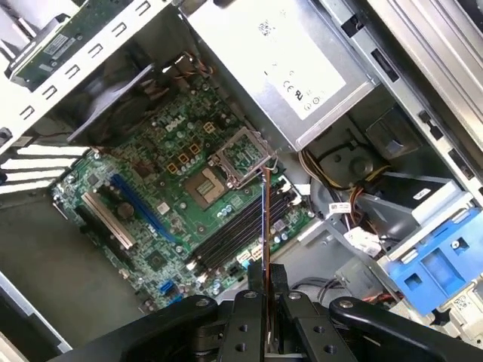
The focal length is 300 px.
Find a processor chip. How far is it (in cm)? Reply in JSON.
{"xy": [205, 186], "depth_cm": 37.1}
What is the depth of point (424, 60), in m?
0.366
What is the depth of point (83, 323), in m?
0.288
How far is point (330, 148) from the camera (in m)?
0.376
